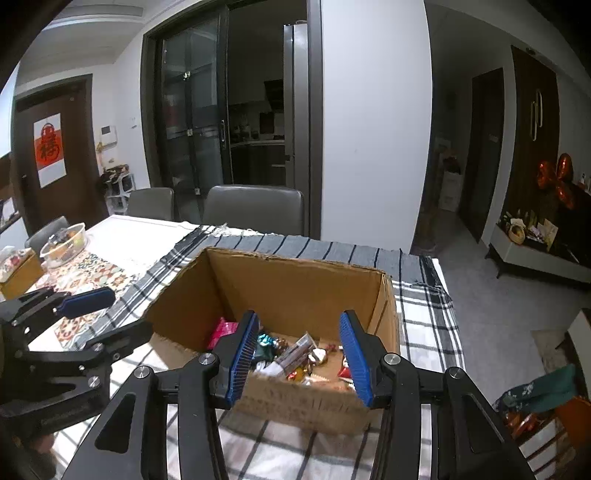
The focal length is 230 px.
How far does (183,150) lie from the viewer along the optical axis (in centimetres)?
155.1

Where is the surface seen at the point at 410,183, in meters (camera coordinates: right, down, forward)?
(0.623, -0.396, 1.116)

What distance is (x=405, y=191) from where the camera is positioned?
1.153 metres

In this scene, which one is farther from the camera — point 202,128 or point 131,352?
point 202,128

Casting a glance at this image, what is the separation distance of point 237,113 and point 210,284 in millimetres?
3903

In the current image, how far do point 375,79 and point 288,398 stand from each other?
4.282 feet

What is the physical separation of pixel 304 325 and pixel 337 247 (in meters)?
0.302

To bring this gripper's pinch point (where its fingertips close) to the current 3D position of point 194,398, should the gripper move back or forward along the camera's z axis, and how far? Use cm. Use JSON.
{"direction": "back", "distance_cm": 7.5}

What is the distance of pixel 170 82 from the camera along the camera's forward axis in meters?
1.230

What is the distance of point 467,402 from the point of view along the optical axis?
0.156 feet

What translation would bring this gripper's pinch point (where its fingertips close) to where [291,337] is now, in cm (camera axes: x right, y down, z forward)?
(-1.2, 9.2, 20.5)

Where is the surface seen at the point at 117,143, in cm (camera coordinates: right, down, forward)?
(-183.5, -112.0, 154.9)

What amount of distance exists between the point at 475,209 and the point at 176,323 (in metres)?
3.096

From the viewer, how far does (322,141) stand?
3.782 feet

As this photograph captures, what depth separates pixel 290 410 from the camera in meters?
0.168

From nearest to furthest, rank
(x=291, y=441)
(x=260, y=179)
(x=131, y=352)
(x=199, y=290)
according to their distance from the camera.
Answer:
(x=131, y=352) → (x=291, y=441) → (x=199, y=290) → (x=260, y=179)

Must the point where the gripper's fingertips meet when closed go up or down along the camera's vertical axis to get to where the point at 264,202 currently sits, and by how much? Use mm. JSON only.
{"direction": "up", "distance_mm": 195}

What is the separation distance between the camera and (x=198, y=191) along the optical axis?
1.714 m

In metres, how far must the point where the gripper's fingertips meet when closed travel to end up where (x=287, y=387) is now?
0.055

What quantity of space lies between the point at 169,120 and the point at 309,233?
4.953ft

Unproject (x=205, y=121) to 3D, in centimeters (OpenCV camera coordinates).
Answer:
(-69.1, -98.2, 137.0)

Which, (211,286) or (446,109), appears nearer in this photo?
(211,286)

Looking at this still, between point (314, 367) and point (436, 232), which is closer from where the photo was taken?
point (314, 367)

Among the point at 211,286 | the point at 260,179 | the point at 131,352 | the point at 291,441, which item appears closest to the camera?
the point at 131,352

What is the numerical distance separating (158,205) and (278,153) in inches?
104.43

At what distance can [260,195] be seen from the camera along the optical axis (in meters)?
0.685

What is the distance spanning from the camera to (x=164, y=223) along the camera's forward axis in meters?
0.747
